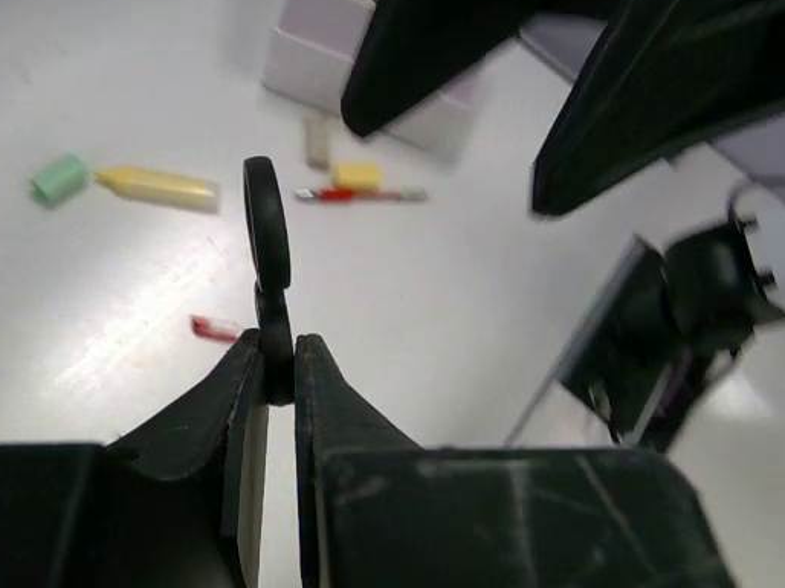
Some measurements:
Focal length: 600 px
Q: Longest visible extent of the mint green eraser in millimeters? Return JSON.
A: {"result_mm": 45}
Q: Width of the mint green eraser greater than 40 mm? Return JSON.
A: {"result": false}
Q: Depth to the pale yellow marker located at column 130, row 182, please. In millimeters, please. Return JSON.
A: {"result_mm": 480}
